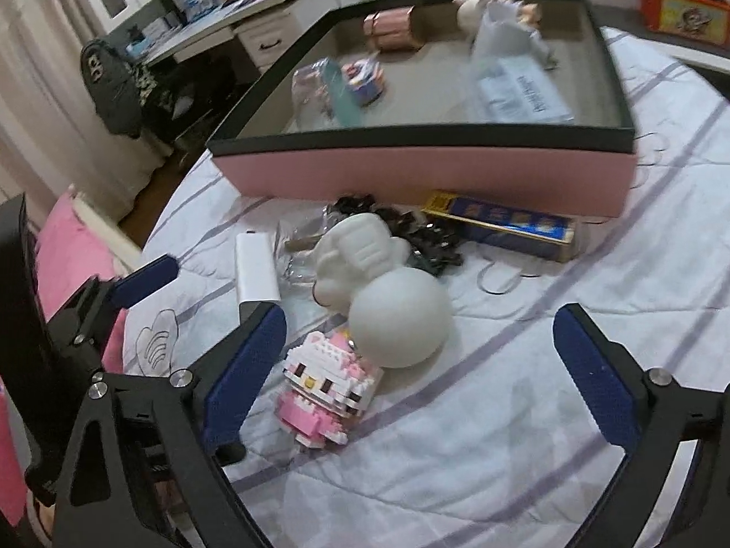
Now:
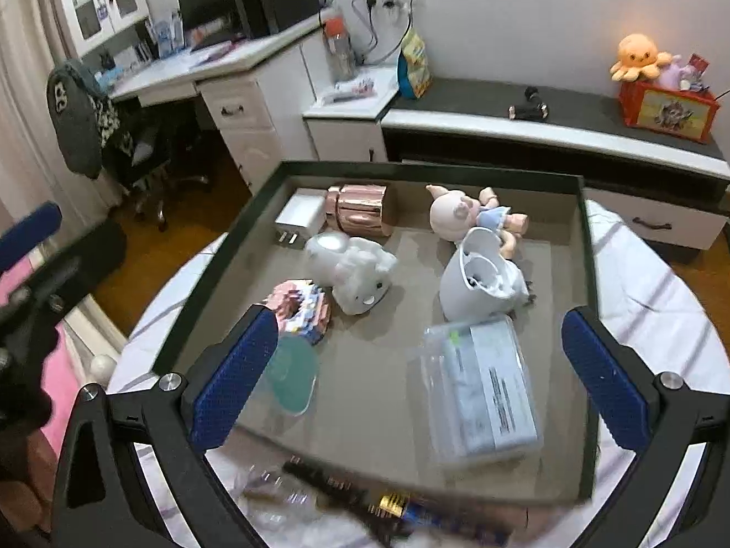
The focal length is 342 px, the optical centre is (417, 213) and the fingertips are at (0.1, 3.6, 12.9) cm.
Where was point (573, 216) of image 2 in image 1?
[581, 20]
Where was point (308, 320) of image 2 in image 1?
[368, 75]
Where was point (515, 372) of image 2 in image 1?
[542, 80]
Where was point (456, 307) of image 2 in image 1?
[484, 47]
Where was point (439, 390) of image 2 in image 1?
[474, 92]
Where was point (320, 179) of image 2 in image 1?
[359, 22]
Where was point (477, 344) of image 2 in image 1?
[505, 65]
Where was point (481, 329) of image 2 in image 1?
[507, 58]
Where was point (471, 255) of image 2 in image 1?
[494, 22]
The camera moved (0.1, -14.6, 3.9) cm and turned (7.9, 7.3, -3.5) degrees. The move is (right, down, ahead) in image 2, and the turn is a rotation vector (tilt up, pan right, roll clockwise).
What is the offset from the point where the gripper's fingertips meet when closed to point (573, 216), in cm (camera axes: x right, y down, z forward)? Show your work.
Same point in image 1: (581, 20)
Lens distortion: too large to triangulate
Depth by eye ≈ 26.3 cm
Right of the camera ≈ 12.9 cm
Down from the camera ≈ 0.2 cm
Offset = (right, down, depth) − fingertips = (12.9, 0.2, 26.3) − (0.1, 3.6, 12.9) = (12.8, -3.4, 13.4) cm
Would closing now pinch that exact spot? no
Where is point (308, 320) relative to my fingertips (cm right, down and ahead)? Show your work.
Same point in image 1: (368, 75)
Lens distortion: too large to triangulate
Depth by eye ≈ 22.8 cm
Right of the camera ≈ -7.8 cm
Down from the camera ≈ 7.7 cm
Offset = (right, down, depth) − fingertips = (-7.8, 7.7, 22.8) − (0.1, 3.6, 12.9) = (-7.9, 4.1, 9.9) cm
Would closing now pinch that exact spot? no
